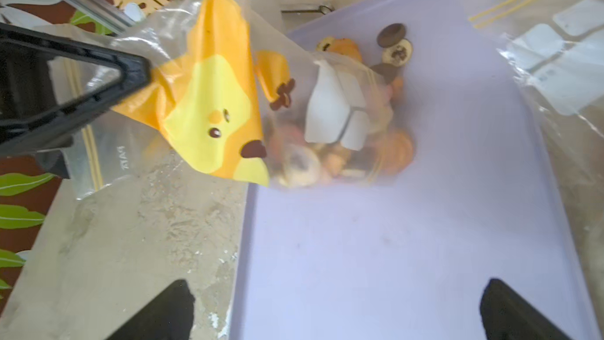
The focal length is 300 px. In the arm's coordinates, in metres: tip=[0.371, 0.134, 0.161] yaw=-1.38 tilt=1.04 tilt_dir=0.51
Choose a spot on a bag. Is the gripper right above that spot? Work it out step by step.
Bag: pixel (226, 94)
Spot straight below the gripper: (435, 299)
Gap right in the image ≈ -0.065 m
Gap up in the image ≈ 0.090 m
Image right, in the arm's axes = (cos(yaw), sin(yaw)) = (cos(-1.38), sin(-1.38)) = (0.190, -0.982)
Image up, in the arm's axes = (-sin(yaw), cos(yaw)) = (0.982, 0.190)
Move = gap right * image right + gap up * image up = -0.065 * (0.190, -0.982) + 0.090 * (0.982, 0.190) = (0.076, 0.081) m
Goal = tip + move = (0.371, 0.134) + (0.076, 0.081) = (0.447, 0.215) m
Distance to move = sqrt(0.076^2 + 0.081^2) = 0.111 m
Lined up (within 0.02 m)? 0.111 >= 0.02, so no
